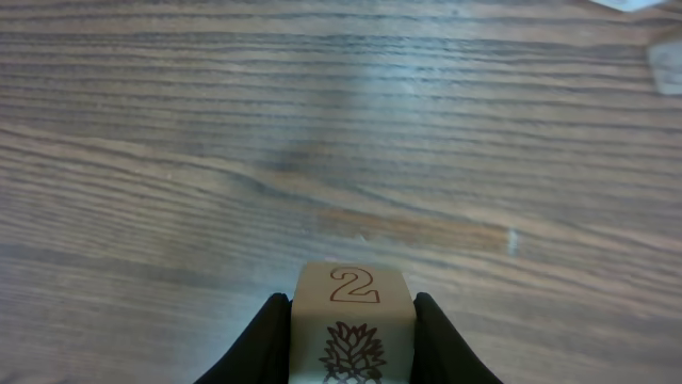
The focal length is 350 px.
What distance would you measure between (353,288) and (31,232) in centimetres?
22.2

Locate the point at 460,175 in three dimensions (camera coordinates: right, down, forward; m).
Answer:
(0.070, -0.010, 0.204)

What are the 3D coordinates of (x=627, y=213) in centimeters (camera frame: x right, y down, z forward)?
(17.6, 1.3, 21.1)

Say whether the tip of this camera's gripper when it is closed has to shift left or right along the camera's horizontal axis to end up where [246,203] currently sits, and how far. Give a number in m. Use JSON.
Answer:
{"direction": "left", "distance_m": 0.055}

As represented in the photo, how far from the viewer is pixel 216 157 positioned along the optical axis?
19.9 centimetres

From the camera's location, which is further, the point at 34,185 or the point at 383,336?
the point at 34,185

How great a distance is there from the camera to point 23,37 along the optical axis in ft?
0.599

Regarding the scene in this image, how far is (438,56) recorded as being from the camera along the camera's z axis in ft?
0.620

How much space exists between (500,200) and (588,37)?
0.329 ft

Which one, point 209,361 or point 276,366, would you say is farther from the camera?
point 209,361

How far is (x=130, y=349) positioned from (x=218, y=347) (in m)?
0.058

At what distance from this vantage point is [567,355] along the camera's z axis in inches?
9.19

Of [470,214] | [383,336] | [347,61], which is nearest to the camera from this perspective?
[383,336]

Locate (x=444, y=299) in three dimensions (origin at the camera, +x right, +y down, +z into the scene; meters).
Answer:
(0.066, 0.068, 0.222)

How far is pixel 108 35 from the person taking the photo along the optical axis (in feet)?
0.601

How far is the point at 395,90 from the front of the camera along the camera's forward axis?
193 millimetres

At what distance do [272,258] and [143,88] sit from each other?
12.1cm

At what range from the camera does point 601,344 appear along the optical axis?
0.232m

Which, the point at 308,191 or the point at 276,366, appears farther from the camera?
the point at 308,191

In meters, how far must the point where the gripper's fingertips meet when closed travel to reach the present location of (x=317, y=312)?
0.018

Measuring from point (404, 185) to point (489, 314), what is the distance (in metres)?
0.105

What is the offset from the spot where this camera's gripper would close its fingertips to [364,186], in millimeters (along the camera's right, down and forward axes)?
(14, -38, 109)

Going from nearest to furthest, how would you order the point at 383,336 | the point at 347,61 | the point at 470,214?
the point at 383,336 < the point at 347,61 < the point at 470,214

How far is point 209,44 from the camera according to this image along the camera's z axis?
0.185 meters

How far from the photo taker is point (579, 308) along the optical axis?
225mm

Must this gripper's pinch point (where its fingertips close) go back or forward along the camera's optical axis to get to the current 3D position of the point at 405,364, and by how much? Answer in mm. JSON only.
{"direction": "back", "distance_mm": 24}

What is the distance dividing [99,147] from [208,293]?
107 mm
